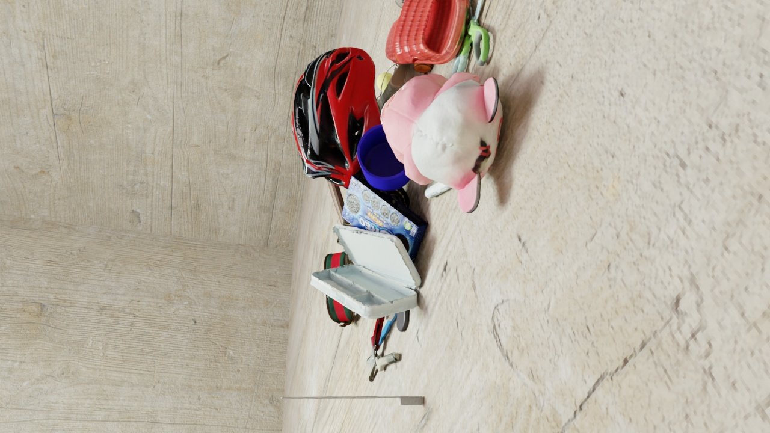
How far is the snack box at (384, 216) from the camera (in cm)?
84.8
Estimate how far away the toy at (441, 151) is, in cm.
62.8
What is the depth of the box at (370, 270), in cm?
84.5
